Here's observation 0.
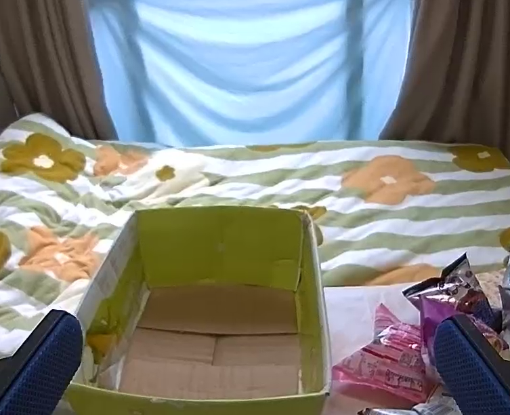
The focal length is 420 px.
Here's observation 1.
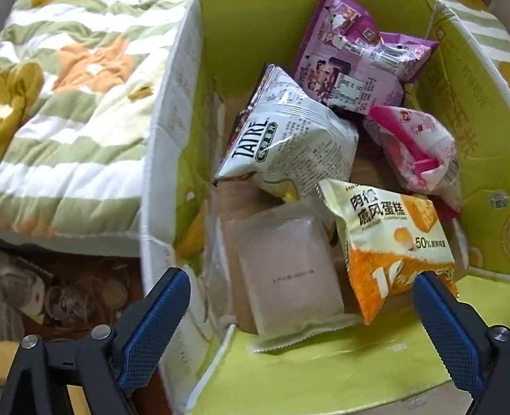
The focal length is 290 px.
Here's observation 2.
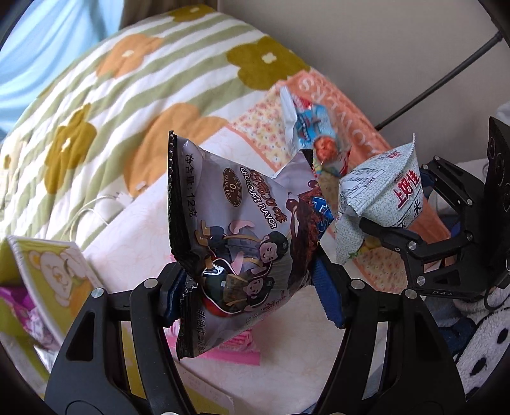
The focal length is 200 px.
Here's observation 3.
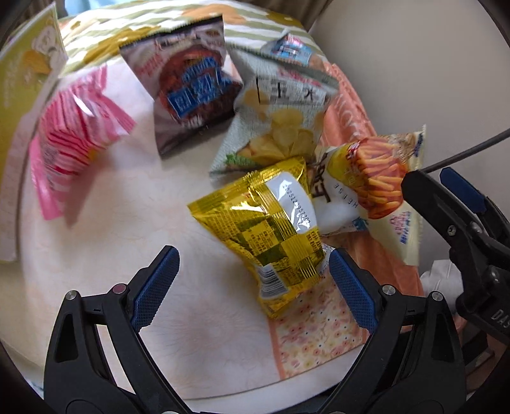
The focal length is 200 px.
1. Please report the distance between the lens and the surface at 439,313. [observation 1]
That's 8 cm.
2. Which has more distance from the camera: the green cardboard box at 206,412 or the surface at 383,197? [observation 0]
It would be the surface at 383,197.
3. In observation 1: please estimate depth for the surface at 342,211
Estimated at 18 cm.
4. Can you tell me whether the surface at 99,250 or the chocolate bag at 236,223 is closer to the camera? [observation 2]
Should be the chocolate bag at 236,223.
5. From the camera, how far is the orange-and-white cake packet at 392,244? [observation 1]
Estimated at 17 cm.
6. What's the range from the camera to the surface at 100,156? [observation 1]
Approximately 50 cm.
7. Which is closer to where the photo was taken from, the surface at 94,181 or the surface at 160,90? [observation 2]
It looks like the surface at 94,181 is nearer.
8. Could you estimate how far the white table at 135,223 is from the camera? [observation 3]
The depth is 13 cm.
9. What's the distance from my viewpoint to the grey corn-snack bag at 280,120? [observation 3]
Looks like 11 cm.
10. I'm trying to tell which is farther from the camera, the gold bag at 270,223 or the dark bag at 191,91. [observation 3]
It's the dark bag.
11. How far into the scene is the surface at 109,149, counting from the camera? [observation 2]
It's about 39 cm away.
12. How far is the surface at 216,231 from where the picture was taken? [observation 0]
Looks like 61 cm.
